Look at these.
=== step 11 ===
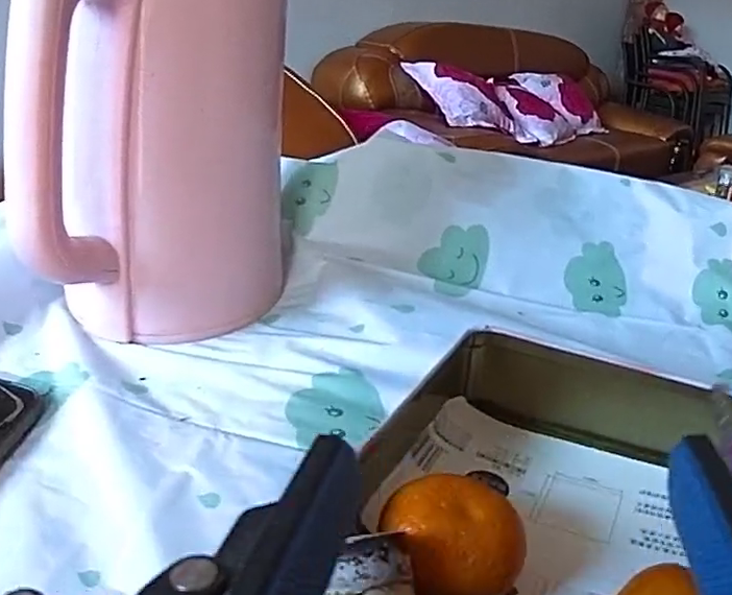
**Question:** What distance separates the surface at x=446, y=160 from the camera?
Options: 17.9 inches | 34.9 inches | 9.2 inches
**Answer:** 17.9 inches

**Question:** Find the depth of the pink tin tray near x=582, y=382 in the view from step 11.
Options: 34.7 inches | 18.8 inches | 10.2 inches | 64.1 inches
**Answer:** 10.2 inches

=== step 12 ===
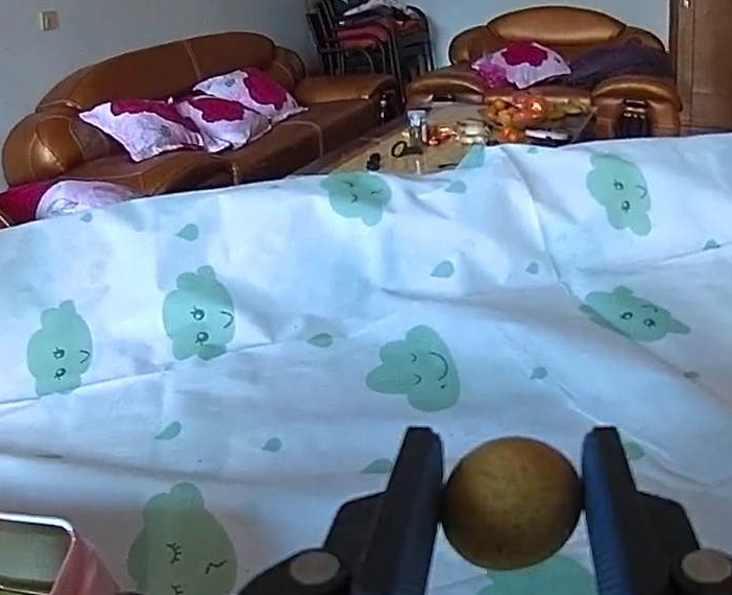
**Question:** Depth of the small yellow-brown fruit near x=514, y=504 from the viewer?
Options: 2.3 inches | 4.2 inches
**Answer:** 4.2 inches

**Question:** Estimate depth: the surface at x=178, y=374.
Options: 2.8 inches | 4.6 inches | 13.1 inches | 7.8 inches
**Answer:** 13.1 inches

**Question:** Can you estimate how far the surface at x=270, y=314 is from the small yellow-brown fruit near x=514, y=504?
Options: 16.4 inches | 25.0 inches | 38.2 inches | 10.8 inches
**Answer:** 10.8 inches

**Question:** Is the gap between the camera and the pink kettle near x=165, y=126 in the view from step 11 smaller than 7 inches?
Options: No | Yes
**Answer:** No

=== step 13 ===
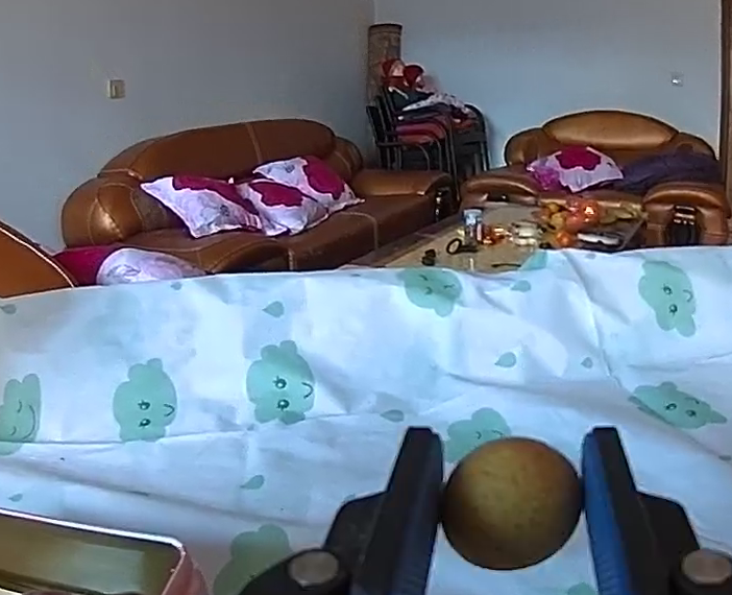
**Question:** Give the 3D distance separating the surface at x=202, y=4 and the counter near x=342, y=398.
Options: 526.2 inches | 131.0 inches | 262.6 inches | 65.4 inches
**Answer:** 131.0 inches

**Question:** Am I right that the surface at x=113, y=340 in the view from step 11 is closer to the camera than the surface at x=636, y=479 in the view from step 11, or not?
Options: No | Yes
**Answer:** No

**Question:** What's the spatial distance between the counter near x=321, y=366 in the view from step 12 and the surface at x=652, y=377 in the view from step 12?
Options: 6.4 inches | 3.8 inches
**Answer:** 6.4 inches

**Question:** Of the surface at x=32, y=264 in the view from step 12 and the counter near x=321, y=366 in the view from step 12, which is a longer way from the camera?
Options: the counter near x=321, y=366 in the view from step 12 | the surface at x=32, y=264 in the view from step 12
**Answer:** the surface at x=32, y=264 in the view from step 12

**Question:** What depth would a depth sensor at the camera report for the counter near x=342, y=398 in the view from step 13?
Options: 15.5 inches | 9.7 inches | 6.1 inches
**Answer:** 15.5 inches

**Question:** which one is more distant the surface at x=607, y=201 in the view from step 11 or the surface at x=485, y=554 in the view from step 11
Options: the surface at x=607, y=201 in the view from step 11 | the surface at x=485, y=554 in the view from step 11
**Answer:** the surface at x=607, y=201 in the view from step 11

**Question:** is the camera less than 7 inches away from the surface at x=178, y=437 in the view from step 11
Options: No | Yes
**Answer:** No

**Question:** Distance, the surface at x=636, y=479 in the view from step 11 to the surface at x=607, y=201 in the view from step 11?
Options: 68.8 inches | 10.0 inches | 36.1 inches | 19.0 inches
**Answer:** 10.0 inches

